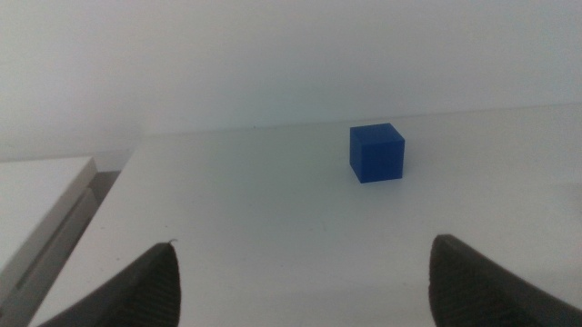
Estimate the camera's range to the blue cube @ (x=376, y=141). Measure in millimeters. 454 mm
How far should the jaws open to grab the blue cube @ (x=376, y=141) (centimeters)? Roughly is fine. 6 cm
